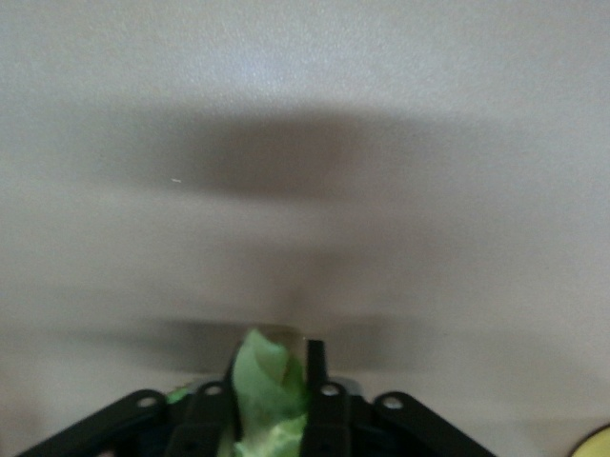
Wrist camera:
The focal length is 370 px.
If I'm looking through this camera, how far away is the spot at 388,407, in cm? 10.8 cm
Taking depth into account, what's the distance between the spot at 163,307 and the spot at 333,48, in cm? 12.8 cm
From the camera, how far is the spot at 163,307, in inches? 6.4 in
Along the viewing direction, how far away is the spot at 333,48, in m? 0.132 m
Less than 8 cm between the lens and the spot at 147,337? no
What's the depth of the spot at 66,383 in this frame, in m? 0.176 m
